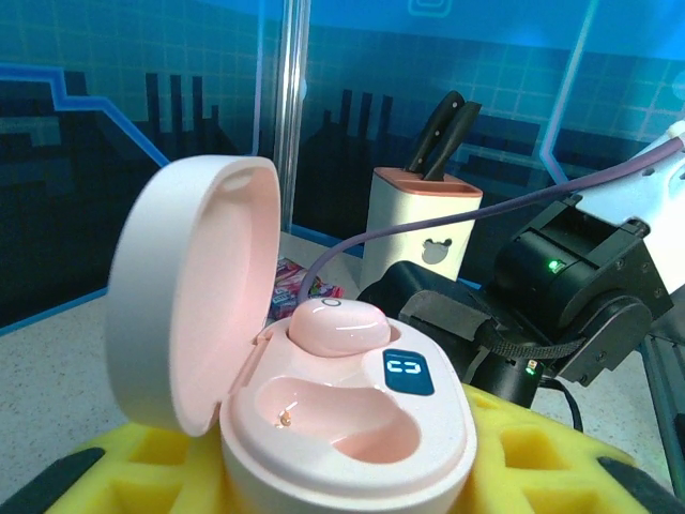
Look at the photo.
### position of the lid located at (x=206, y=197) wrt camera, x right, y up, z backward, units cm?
[-1.6, 0.7, -5.0]

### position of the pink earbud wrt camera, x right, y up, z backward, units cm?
[-0.3, -1.4, -8.1]

